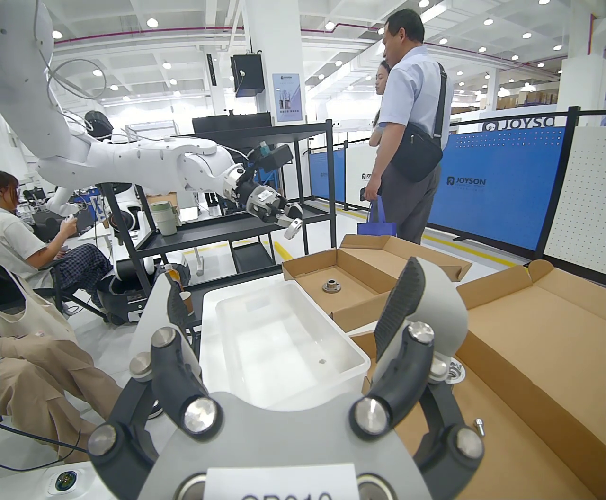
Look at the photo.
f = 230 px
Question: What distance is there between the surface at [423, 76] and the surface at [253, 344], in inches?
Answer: 46.6 inches

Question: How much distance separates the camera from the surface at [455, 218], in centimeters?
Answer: 229.6 centimeters

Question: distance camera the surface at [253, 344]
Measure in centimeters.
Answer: 49.4 centimeters

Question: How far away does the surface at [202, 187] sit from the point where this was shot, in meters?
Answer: 0.507 meters

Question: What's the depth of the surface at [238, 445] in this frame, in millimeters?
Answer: 53 millimeters

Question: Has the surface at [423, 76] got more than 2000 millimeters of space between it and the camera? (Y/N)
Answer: N

